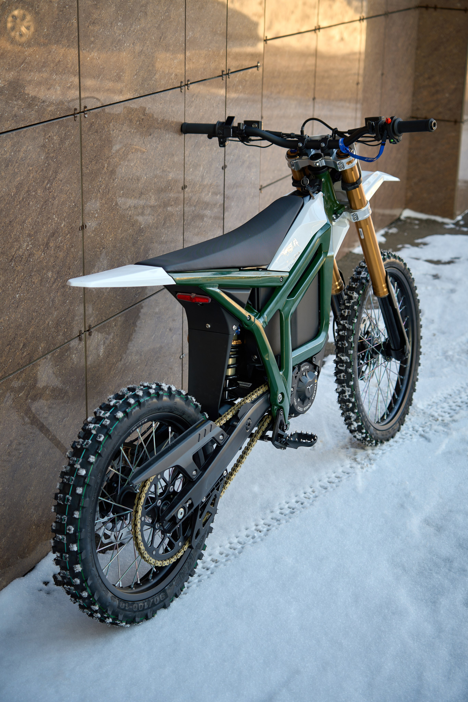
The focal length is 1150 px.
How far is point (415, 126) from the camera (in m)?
3.111
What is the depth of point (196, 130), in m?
3.461
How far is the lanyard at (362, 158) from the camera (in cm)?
330.5
